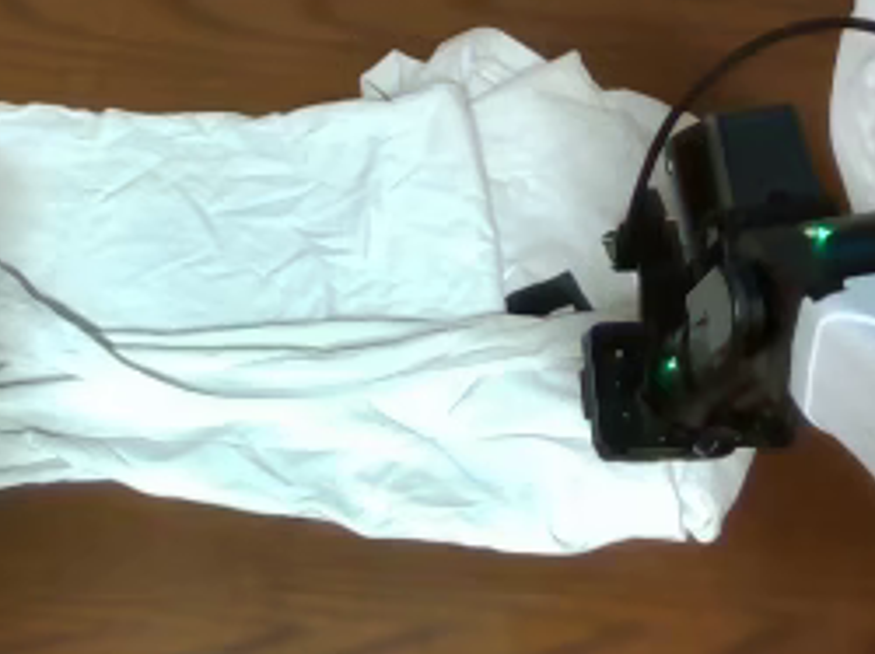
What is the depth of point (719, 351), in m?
0.659
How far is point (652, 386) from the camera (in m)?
0.783
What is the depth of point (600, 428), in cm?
78.8
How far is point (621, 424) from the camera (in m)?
0.790
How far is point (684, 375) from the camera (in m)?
0.751
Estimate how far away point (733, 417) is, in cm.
75.5
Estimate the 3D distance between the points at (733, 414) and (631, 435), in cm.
5.5
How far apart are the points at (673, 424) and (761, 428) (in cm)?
4.9
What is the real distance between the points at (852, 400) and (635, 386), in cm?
21.0
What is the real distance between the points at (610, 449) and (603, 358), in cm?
4.6
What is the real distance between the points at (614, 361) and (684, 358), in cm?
5.3
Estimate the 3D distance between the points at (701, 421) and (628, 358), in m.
0.051
